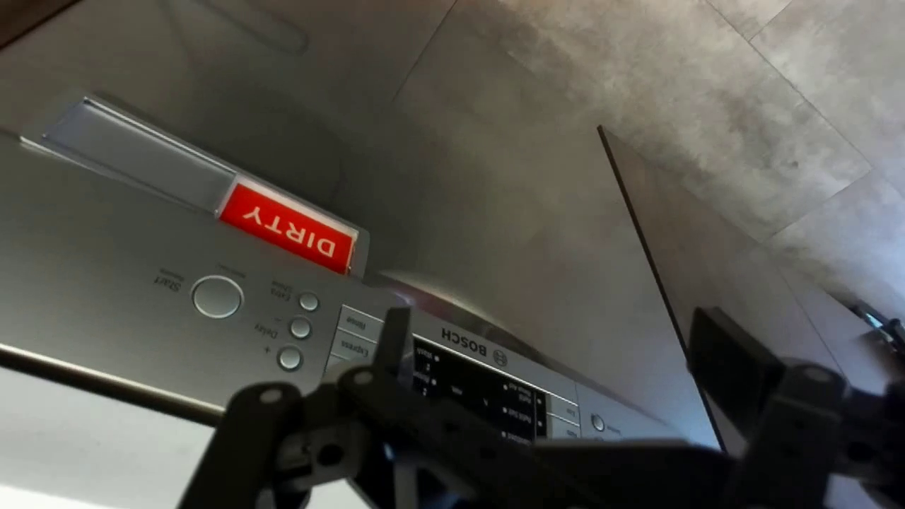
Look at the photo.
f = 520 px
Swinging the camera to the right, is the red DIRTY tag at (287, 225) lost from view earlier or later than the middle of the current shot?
earlier
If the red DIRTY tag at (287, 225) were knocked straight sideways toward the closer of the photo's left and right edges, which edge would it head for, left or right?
left
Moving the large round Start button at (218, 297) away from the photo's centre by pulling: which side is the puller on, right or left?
left
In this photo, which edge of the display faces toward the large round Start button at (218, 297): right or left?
left
